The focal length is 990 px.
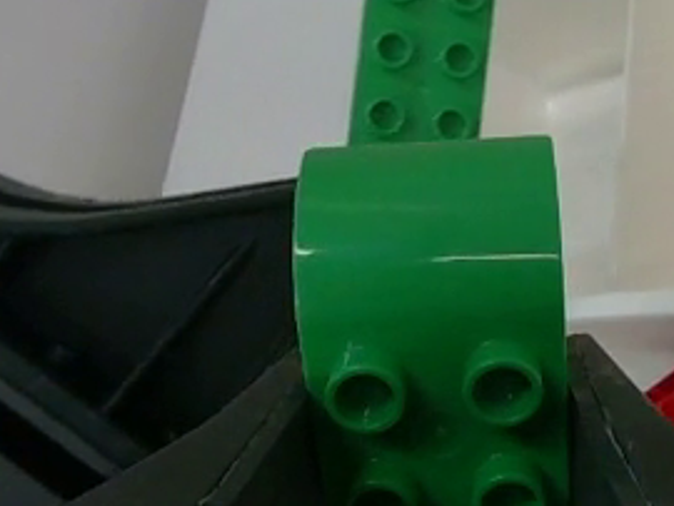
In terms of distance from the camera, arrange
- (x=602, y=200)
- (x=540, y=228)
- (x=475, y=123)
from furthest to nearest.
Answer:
(x=602, y=200)
(x=475, y=123)
(x=540, y=228)

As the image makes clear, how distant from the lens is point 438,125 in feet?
0.753

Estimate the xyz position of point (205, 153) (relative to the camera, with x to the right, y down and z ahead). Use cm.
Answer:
(-9.4, -7.4, 74.7)

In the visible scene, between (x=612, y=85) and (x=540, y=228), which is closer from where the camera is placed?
(x=540, y=228)

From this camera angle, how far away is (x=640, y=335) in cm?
28.7

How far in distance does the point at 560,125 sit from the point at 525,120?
1.6 cm

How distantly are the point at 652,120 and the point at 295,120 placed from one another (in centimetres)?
35.7

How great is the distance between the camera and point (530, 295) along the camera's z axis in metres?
0.110

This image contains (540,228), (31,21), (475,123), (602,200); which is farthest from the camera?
(31,21)

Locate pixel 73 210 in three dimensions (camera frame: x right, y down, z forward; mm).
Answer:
(-58, -10, 232)

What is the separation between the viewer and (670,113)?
317 millimetres

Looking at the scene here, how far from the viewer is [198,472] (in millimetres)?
96

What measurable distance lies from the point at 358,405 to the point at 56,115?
2.498ft

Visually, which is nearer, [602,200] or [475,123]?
[475,123]

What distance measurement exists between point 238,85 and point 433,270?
0.636 m

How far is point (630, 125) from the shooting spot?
30.4cm

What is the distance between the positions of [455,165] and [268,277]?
106mm

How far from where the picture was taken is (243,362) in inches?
8.74

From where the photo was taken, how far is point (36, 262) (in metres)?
0.222

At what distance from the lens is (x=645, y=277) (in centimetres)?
29.9

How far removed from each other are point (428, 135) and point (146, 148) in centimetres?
67.0

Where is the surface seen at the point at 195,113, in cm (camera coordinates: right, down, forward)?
(-10.6, -10.8, 78.3)
